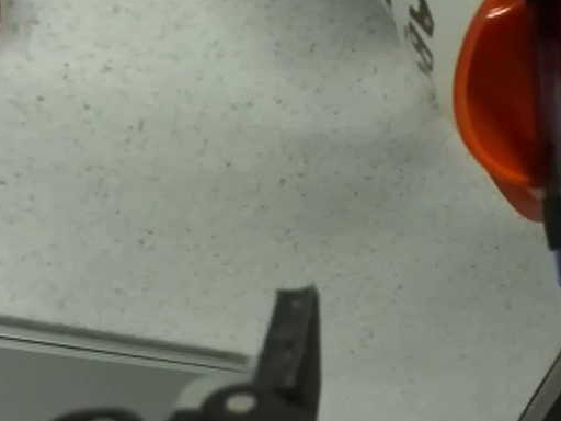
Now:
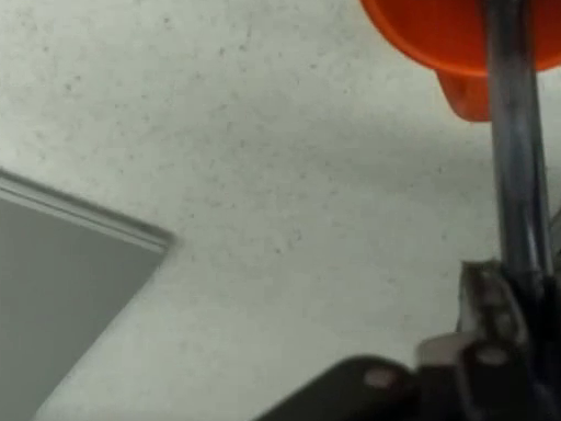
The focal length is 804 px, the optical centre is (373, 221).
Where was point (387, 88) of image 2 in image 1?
[439, 183]
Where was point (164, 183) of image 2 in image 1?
[239, 310]
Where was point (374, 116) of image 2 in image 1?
[430, 211]
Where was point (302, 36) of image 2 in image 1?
[356, 153]
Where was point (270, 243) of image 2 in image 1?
[343, 346]
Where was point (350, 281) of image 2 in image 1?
[423, 365]
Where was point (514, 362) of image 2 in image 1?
on the gripper
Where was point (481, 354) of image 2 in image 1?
on the gripper
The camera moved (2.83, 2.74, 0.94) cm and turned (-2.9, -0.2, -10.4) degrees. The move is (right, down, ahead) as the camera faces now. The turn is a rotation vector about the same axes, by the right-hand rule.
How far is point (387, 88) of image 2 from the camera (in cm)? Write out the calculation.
Same point in image 1: (439, 183)
Lens distortion: small
With the camera's turn undone = (439, 183) rotated by (2.9, 0.2, 10.4) degrees = (452, 155)
Parallax in y = 155 - 88 = 67 px
Pixels from centre = 155 - 221 = -66 px
Depth = (focal length * move down - pixels from centre * move ahead) / parallax = (804 * 2.74 - (-66) * 0.94) / 67 = (2202.96 - (-62.04)) / 67 = 2265 / 67 = 33.8 cm
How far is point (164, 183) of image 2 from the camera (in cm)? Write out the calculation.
Same point in image 1: (239, 310)
Lens distortion: small
With the camera's turn undone = (239, 310) rotated by (2.9, 0.2, 10.4) degrees = (232, 244)
Parallax in x = 232 - 164 = 68 px
Pixels from centre = 232 - 373 = -141 px
Depth = (focal length * move right - pixels from centre * move ahead) / parallax = (804 * 2.83 - (-141) * 0.94) / 68 = (2275.32 - (-132.54)) / 68 = 2407.86 / 68 = 35.4 cm
